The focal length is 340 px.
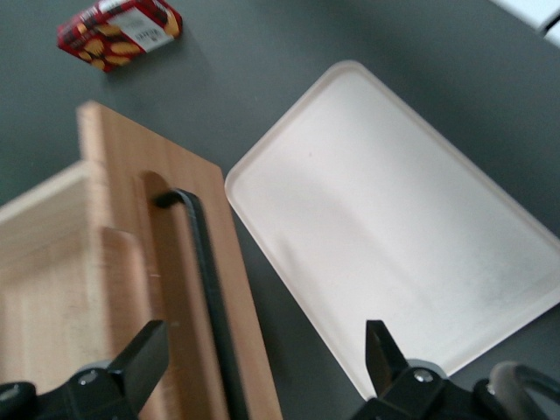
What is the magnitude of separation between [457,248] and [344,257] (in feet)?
0.430

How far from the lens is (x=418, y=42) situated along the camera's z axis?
435 mm

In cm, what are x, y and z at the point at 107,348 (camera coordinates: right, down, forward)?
(-9.4, 7.4, 17.9)

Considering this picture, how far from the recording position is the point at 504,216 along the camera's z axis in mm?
367

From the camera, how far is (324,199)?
45.5 centimetres

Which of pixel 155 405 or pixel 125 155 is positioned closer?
pixel 155 405

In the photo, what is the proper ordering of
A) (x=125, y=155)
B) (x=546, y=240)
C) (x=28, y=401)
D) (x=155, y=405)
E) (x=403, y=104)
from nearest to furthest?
(x=28, y=401)
(x=155, y=405)
(x=125, y=155)
(x=546, y=240)
(x=403, y=104)

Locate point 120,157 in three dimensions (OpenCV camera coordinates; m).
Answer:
(-0.121, -0.039, 0.248)

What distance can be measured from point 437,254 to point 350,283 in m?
0.108

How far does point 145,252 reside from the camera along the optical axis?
228 millimetres

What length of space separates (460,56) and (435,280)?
0.275m

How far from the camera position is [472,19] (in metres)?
0.412

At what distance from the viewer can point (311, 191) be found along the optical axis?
464 mm

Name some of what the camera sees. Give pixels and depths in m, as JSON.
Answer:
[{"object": "handle", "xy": [206, 271], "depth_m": 0.235}, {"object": "red snack box", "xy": [119, 31], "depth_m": 0.586}, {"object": "cream tray", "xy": [393, 219], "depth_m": 0.415}]

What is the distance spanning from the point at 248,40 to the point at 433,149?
1.131ft

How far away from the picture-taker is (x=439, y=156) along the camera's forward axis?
40.4 cm

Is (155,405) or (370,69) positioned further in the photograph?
(370,69)

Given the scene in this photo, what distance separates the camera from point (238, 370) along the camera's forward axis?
0.717 ft
